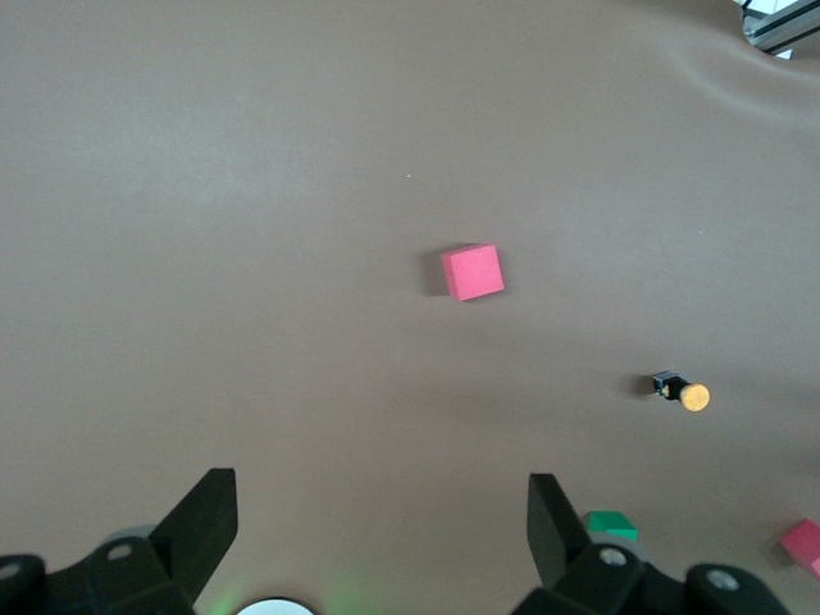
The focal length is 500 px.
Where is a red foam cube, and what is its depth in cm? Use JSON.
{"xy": [470, 268], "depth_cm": 62.3}
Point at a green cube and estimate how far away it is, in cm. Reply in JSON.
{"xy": [610, 522], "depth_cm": 74.0}
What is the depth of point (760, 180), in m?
0.71
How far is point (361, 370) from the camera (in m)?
0.69
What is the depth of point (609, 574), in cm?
9.8
